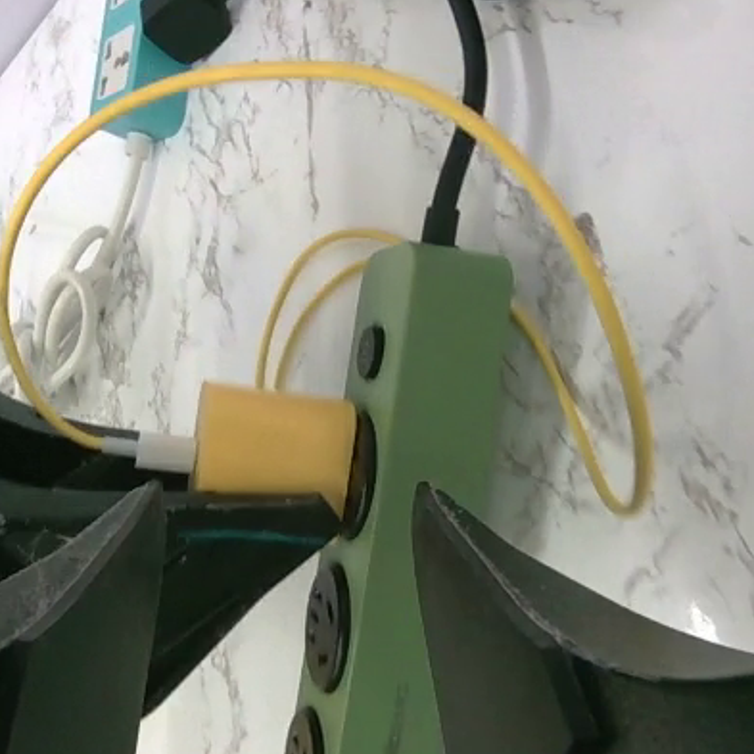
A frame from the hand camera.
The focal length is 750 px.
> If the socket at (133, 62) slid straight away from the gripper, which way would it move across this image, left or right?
left
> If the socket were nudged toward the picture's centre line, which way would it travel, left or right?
right
